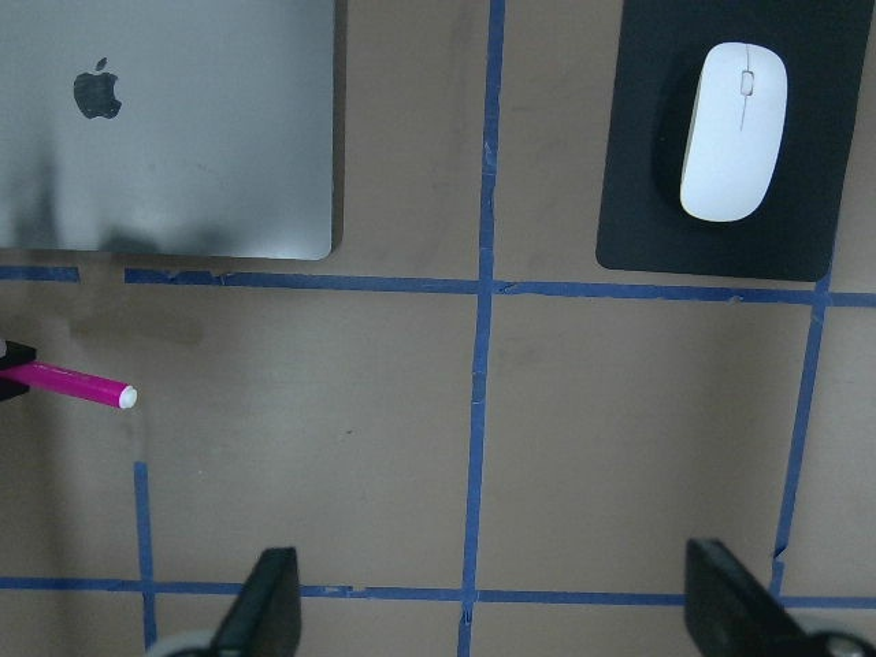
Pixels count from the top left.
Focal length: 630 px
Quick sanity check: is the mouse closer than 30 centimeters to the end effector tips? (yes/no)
No.
